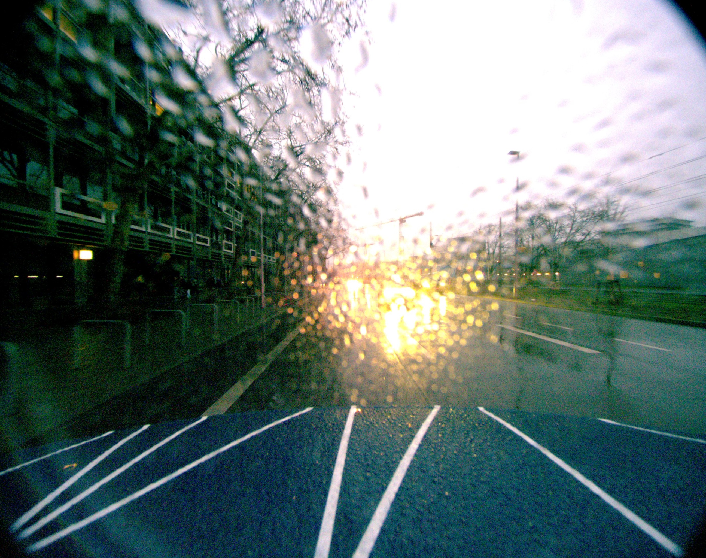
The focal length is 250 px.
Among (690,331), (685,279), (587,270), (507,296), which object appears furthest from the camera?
(587,270)

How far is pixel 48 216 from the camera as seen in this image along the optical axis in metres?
10.6

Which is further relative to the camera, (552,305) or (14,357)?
(552,305)

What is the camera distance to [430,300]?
22373mm

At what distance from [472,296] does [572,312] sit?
836 centimetres

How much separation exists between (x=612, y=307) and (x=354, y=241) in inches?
2010

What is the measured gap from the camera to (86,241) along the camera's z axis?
1304cm

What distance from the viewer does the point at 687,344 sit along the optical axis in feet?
18.2

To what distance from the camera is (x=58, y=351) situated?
5.73 meters

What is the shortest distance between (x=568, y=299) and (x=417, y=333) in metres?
13.3

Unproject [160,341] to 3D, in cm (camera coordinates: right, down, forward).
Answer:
(-533, 164, 682)

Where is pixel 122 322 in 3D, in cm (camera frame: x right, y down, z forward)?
(-772, 135, 826)

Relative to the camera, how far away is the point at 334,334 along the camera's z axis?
748 cm

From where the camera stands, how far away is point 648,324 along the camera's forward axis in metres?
7.47

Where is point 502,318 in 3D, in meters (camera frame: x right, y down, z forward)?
(5.54, 1.39, 9.24)

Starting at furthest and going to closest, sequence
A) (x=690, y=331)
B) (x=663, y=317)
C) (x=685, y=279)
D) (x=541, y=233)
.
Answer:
(x=541, y=233), (x=685, y=279), (x=663, y=317), (x=690, y=331)

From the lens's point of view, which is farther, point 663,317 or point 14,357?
point 663,317

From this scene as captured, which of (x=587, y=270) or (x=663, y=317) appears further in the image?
(x=587, y=270)

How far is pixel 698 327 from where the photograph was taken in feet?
21.4

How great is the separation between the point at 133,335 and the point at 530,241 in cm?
6326

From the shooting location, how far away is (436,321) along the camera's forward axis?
911 centimetres

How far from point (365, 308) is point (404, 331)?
6.25 m

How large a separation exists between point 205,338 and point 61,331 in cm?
463
